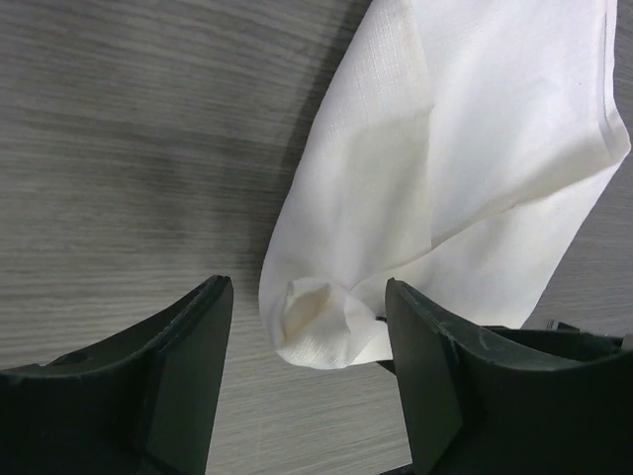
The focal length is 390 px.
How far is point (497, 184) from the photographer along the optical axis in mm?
239

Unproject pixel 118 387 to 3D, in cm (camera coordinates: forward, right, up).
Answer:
(6.2, -3.2, -2.4)

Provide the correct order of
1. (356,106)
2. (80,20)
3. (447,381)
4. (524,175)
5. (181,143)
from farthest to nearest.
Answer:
(524,175) > (356,106) > (181,143) > (80,20) > (447,381)

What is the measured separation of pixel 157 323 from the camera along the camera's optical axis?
3.80 inches

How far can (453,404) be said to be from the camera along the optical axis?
0.264ft

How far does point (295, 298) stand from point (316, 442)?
0.424 feet

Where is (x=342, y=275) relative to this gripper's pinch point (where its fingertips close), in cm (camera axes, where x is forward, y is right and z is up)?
(5.4, 1.6, 0.0)

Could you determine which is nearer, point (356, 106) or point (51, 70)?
point (51, 70)

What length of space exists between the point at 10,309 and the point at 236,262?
0.089 m

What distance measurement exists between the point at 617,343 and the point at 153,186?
181 millimetres

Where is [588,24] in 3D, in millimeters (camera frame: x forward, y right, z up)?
(231, 163, 129)

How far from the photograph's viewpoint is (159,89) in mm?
145

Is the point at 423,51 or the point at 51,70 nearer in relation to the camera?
the point at 51,70

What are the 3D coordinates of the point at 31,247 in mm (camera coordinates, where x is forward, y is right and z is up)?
(143, -107, -3)

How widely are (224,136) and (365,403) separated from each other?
0.194 meters

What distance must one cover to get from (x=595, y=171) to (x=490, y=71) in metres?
0.123

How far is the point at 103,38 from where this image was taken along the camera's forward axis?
0.132 m

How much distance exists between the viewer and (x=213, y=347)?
0.120m

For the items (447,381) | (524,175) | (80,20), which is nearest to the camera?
(447,381)

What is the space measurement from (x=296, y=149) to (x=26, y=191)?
4.14 inches

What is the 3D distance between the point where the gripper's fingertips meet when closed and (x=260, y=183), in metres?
0.055

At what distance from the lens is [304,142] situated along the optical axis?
0.178m

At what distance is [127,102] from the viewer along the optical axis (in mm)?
141

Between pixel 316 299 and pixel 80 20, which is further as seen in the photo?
pixel 316 299

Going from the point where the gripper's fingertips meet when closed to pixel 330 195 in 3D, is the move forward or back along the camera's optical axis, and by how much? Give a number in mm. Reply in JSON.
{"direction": "forward", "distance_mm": 35}

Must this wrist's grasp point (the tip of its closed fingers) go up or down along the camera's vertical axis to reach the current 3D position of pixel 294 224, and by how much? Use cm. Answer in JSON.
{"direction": "up", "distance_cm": 2.5}

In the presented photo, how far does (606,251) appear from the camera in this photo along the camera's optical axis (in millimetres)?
339
